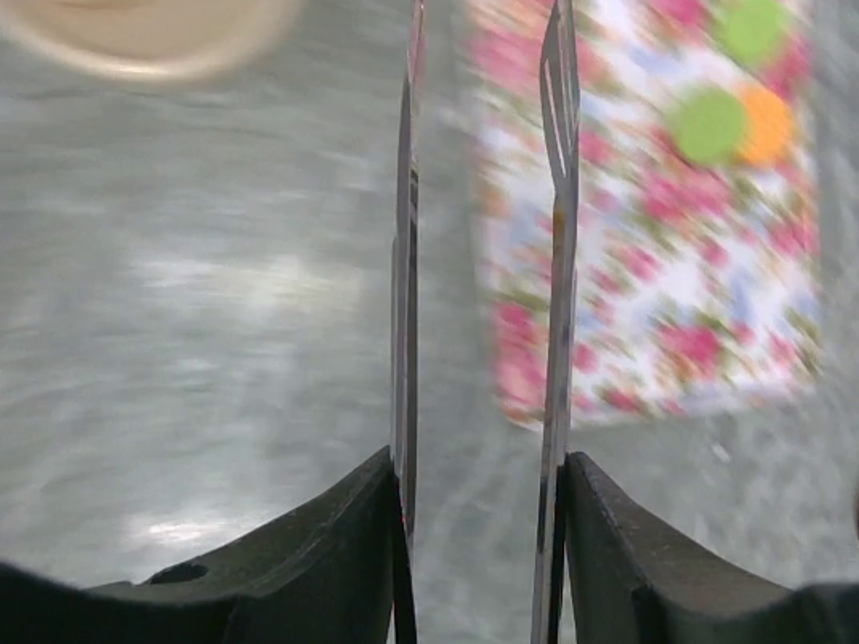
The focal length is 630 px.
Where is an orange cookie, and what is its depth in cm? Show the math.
Pixel: (771, 119)
Edges: (765, 166), (767, 89)
Apparent size = √((767 − 765)² + (166 − 89)²) = 77 px
Real size ≈ 4.7 cm
Distance from the camera = focal length × real size ÷ apparent size = 630 × 4.7 ÷ 77 = 38.5 cm
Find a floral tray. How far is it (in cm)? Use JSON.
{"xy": [699, 237], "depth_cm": 38.3}
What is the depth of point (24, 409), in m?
0.299
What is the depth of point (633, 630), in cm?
6.4
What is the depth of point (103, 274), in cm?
30.4
